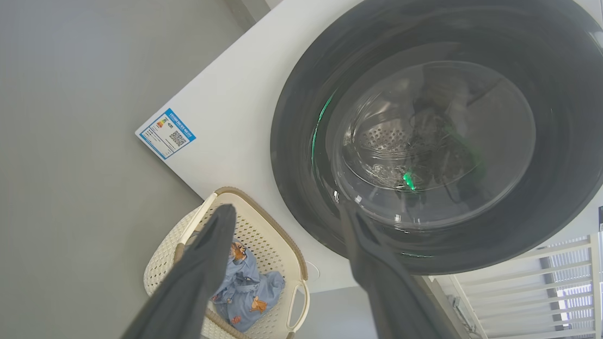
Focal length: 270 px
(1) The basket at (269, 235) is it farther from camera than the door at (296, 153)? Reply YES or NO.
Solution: YES
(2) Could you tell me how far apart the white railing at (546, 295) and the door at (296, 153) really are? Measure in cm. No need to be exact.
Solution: 187 cm
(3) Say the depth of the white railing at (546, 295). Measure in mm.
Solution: 1472 mm
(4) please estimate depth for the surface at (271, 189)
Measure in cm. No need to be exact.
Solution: 50 cm
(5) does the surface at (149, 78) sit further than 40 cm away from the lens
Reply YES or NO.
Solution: YES
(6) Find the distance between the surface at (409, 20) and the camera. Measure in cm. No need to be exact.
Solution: 29 cm
